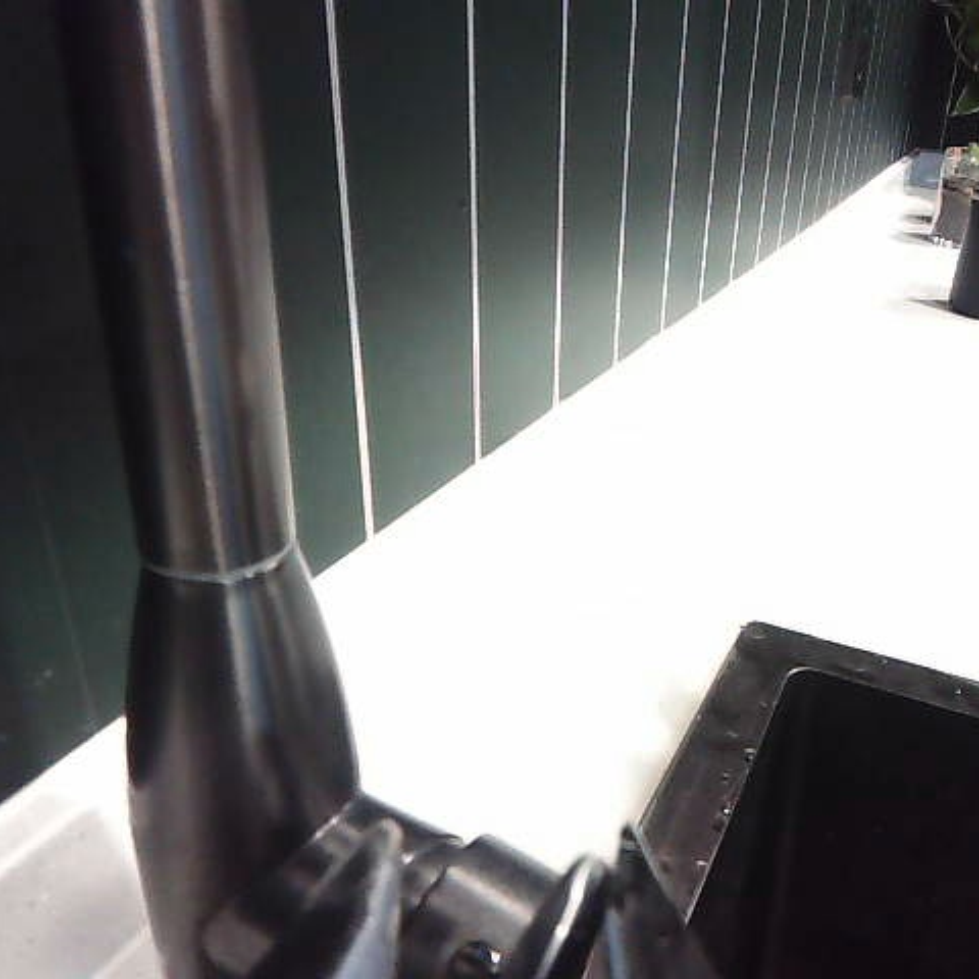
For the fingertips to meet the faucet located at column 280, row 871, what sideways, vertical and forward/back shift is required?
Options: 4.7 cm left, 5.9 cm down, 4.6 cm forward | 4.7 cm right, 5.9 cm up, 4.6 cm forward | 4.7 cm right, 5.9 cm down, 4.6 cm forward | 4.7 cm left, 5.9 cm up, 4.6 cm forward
4.7 cm left, 5.9 cm down, 4.6 cm forward
